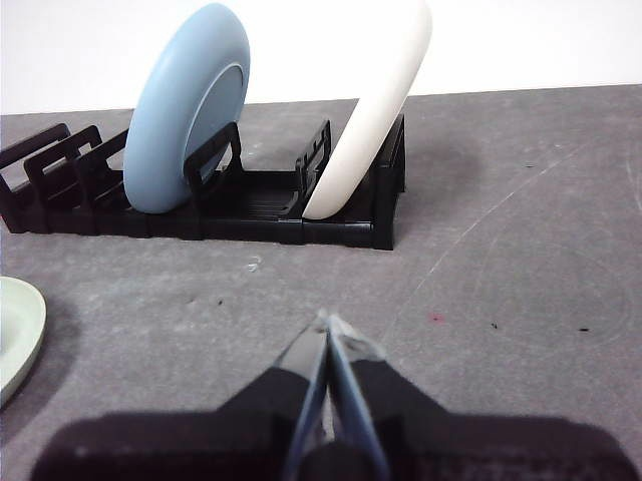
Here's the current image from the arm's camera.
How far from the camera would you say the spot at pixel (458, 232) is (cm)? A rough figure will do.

39 centimetres

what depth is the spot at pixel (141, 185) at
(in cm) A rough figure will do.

36 centimetres

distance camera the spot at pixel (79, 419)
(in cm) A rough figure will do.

27 centimetres

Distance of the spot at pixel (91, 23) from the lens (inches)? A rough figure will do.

31 inches

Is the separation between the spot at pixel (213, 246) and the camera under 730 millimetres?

yes

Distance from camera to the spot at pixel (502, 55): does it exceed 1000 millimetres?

no

